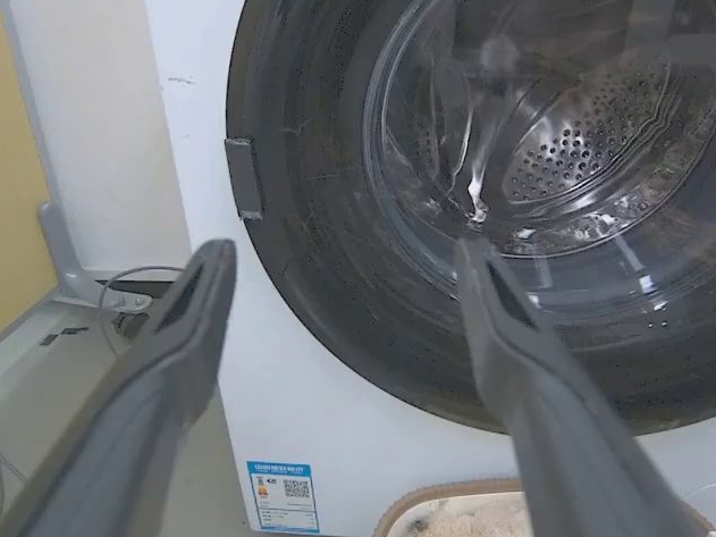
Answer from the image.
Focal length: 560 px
[request] Camera-to-pixel (395, 44) range? Round it.
[reply] About 39 centimeters from the camera.
[request] Camera-to-pixel (385, 199) range? Round it.
[reply] About 45 centimeters from the camera.
[request] Camera-to-pixel (154, 31) range? Round it.
[reply] About 38 centimeters from the camera.
[request] Camera-to-pixel (395, 386) range? Round it.
[reply] About 47 centimeters from the camera.
[request] Camera-to-pixel (538, 133) range? Round it.
[reply] About 44 centimeters from the camera.
[request] Camera-to-pixel (605, 349) range? Round it.
[reply] About 45 centimeters from the camera.
[request] Estimate, in the real 3D scene, the distance from pixel (680, 33) to pixel (385, 199). Round it.
[reply] Estimated: 25 centimeters.
[request] More than 25 centimeters between the camera and pixel (680, 33)?
[reply] yep
